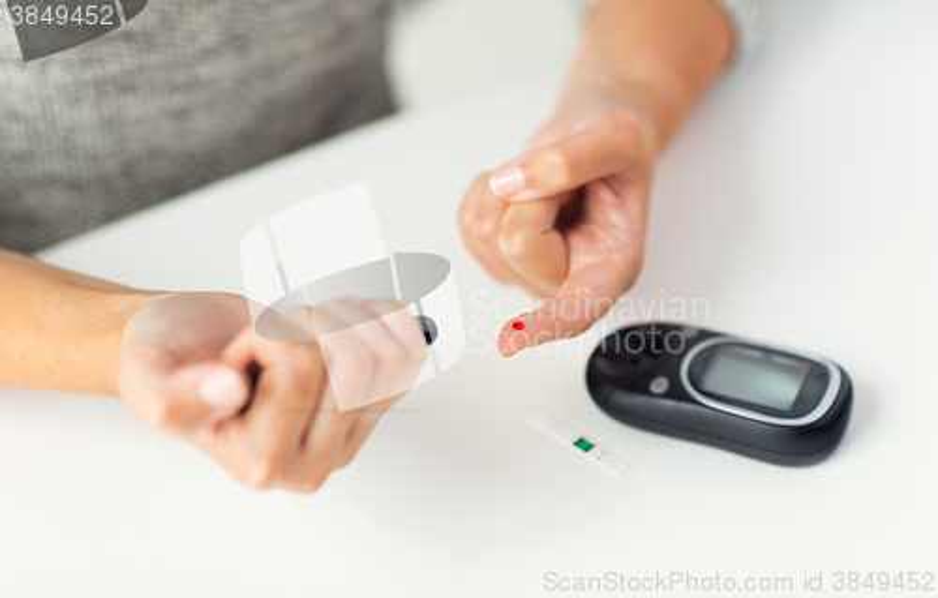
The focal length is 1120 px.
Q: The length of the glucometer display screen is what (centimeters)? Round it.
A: About 4 cm.
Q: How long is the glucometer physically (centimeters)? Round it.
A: About 10 cm.
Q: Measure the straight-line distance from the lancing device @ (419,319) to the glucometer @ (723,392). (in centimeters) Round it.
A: About 12 cm.
